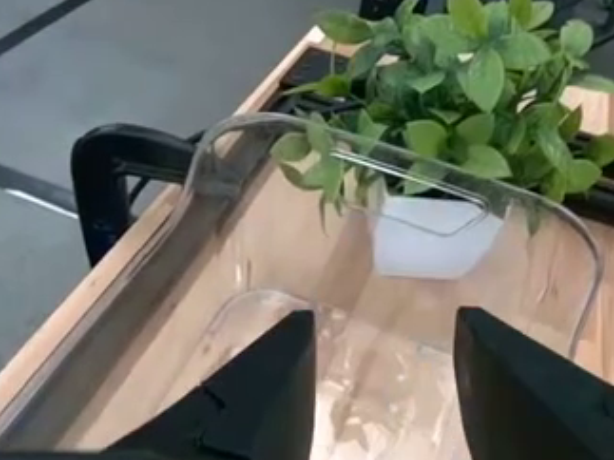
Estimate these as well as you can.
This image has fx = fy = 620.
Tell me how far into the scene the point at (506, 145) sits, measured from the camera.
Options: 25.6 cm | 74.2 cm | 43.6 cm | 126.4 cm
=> 25.6 cm
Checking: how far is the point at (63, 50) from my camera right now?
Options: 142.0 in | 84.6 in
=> 84.6 in
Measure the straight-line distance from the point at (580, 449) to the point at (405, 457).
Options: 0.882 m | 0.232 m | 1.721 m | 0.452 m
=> 0.232 m
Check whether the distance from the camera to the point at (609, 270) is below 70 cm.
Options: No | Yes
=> Yes
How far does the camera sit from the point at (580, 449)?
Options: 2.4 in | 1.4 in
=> 2.4 in
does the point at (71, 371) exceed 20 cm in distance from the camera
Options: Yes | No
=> Yes
